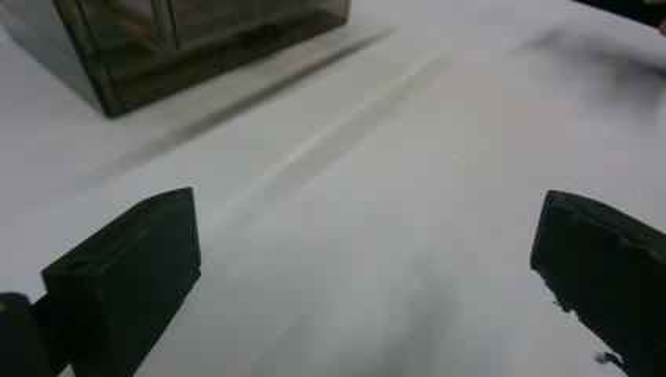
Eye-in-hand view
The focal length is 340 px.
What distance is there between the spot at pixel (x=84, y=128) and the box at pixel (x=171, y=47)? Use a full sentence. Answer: The straight-line distance between the spot at pixel (x=84, y=128) and the box at pixel (x=171, y=47) is 4.2 inches.
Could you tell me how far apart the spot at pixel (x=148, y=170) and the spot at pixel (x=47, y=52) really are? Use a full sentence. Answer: The real-world distance between the spot at pixel (x=148, y=170) and the spot at pixel (x=47, y=52) is approximately 4.1 inches.
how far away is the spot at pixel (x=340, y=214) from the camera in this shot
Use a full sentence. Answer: The distance from the camera to the spot at pixel (x=340, y=214) is 6.9 inches.
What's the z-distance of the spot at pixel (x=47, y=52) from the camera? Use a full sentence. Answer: In this image, the depth of the spot at pixel (x=47, y=52) is roughly 7.9 inches.
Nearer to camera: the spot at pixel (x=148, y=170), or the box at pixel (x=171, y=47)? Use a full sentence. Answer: Between the spot at pixel (x=148, y=170) and the box at pixel (x=171, y=47), the one closer to the camera is the box at pixel (x=171, y=47).
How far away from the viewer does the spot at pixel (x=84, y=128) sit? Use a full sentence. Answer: The spot at pixel (x=84, y=128) lies at roughly 7.6 inches from the camera.
